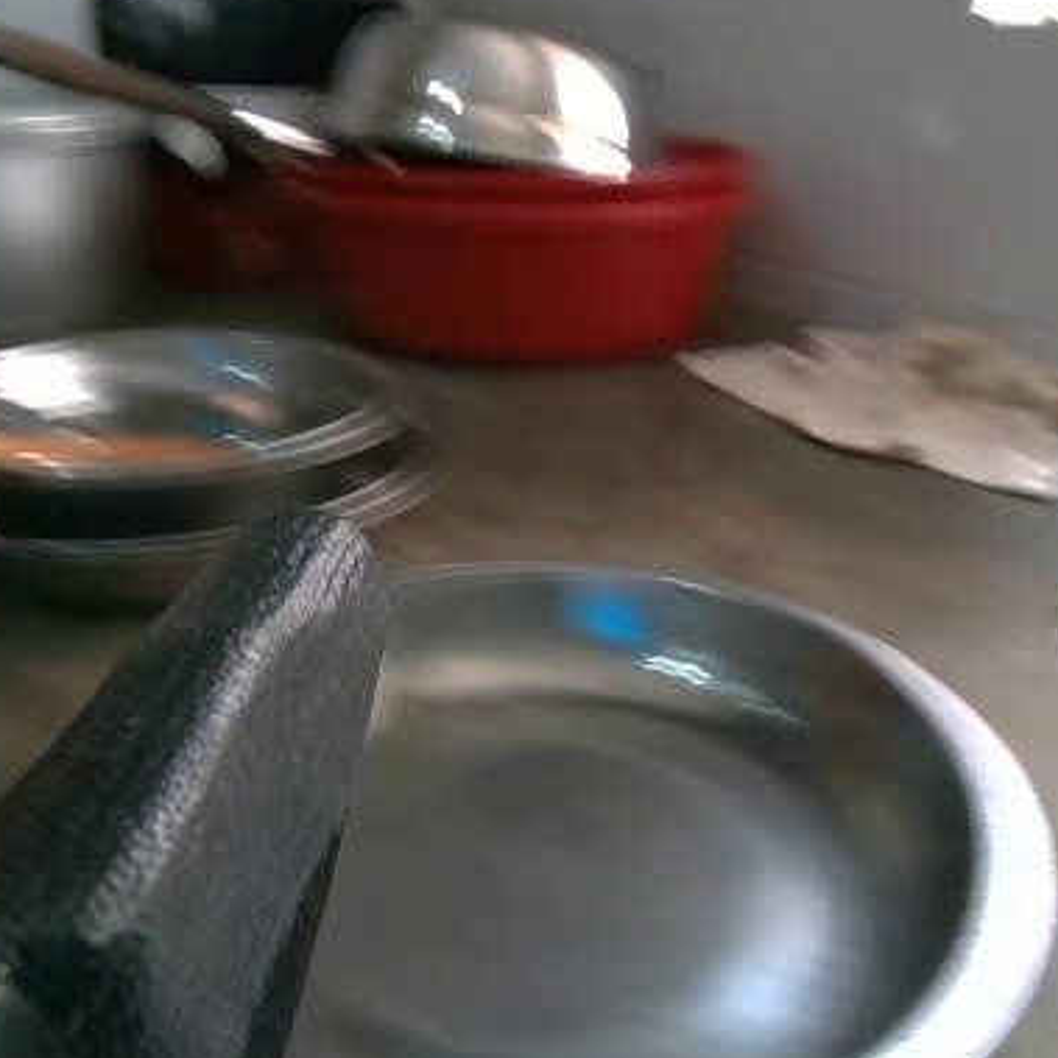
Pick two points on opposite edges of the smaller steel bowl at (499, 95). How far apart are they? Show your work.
True size ≈ 17.8 cm
Edges: (336, 73), (651, 116)
Size in pixels = √((651 − 336)² + (116 − 73)²) = 318 px
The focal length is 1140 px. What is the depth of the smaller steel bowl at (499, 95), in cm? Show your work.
Distance from the camera = focal length × true size ÷ size in pixels = 1140 × 17.8 ÷ 318 = 63.8 cm
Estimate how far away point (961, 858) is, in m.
0.22
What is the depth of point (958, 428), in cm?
53.4
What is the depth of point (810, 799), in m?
0.26
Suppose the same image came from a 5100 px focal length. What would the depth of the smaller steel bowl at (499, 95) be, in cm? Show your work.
Distance from the camera = focal length × true size ÷ size in pixels = 5100 × 17.8 ÷ 318 = 285.5 cm
